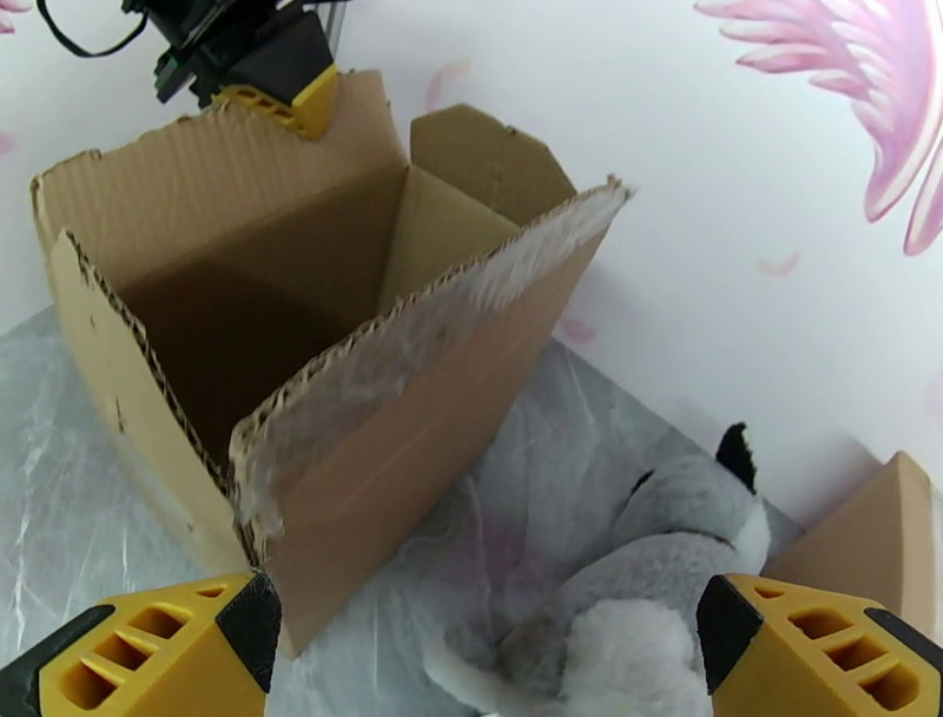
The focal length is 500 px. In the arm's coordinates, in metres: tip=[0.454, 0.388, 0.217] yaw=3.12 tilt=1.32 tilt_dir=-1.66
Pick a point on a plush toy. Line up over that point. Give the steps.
Plush toy: at (692, 524)
Where the gripper would land: (393, 709)
Offset right in the image ≈ 0.152 m
Offset up in the image ≈ 0.096 m
Image right, in the arm's axes = (cos(yaw), sin(yaw)) = (cos(3.12), sin(3.12)) = (-1.000, 0.022)
Image up, in the arm's axes = (-sin(yaw), cos(yaw)) = (-0.022, -1.000)
Move = offset right · image right + offset up · image up = 0.152 · (-1.000, 0.022) + 0.096 · (-0.022, -1.000) = (-0.154, -0.093) m
Goal = tip + move = (0.454, 0.388) + (-0.154, -0.093) = (0.300, 0.295) m
Length of the move = √((-0.154)² + (-0.093)²) = 0.180 m
Lined up to begin with (within 0.02 m)? 0.180 ≥ 0.02, so no
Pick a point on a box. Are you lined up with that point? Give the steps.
Box: at (305, 327)
Where the gripper would land: (393, 709)
Offset right in the image ≈ -0.089 m
Offset up in the image ≈ 0.206 m
Image right, in the arm's axes = (cos(yaw), sin(yaw)) = (cos(3.12), sin(3.12)) = (-1.000, 0.022)
Image up, in the arm's axes = (-sin(yaw), cos(yaw)) = (-0.022, -1.000)
Move = offset right · image right + offset up · image up = -0.089 · (-1.000, 0.022) + 0.206 · (-0.022, -1.000) = (0.084, -0.208) m
Goal = tip + move = (0.454, 0.388) + (0.084, -0.208) = (0.538, 0.180) m
Length of the move = √(0.084² + (-0.208)²) = 0.224 m
Lined up (within 0.02 m)? 0.224 ≥ 0.02, so no
